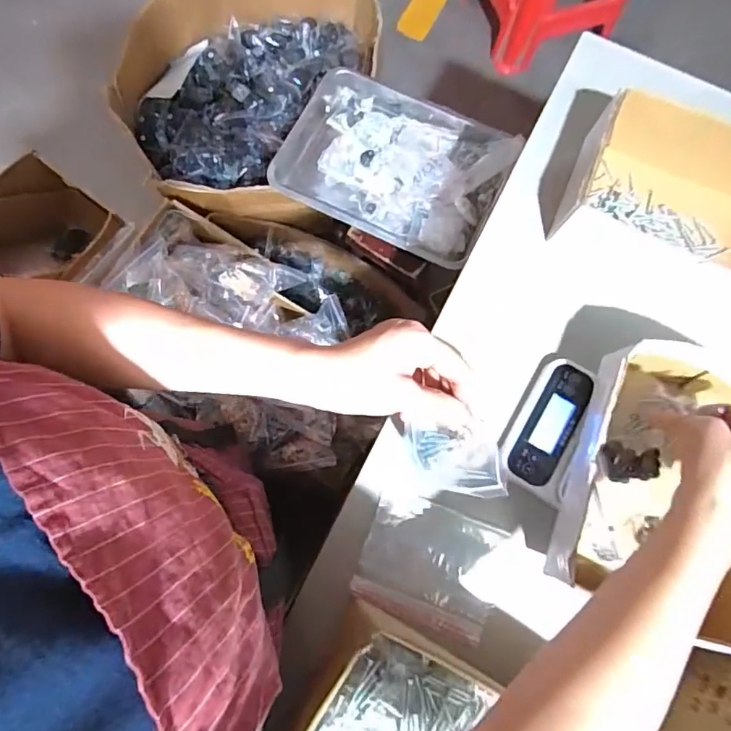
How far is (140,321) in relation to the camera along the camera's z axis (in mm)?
357

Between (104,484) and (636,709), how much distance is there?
33.1cm

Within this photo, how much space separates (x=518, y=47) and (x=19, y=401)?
183.2 centimetres

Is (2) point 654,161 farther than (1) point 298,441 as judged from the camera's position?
No

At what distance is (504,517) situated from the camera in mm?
558

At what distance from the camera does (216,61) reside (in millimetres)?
1197

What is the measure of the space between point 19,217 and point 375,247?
0.745 metres

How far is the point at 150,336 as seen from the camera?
14.12 inches

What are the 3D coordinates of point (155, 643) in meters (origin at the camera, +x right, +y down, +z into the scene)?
(-0.086, 0.113, 0.213)

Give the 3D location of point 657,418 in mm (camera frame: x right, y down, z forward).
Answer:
(279, 49, 510)

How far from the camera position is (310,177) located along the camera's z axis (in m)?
0.960

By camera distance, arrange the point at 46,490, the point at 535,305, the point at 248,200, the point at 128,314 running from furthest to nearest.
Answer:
the point at 248,200, the point at 535,305, the point at 128,314, the point at 46,490

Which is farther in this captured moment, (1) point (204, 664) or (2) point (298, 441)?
(2) point (298, 441)

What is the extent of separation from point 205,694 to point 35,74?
228.2 cm

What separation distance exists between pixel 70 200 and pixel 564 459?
1077 mm

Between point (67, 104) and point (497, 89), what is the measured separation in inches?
59.52

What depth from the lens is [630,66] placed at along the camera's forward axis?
2.173 ft

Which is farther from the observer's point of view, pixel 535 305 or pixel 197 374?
pixel 535 305

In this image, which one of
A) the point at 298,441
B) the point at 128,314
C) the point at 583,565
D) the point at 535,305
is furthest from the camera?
the point at 298,441

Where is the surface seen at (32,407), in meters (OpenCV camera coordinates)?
(-0.156, 0.019, 0.236)

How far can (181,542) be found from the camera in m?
0.260

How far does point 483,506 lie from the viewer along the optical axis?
0.558 meters

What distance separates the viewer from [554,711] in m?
0.322
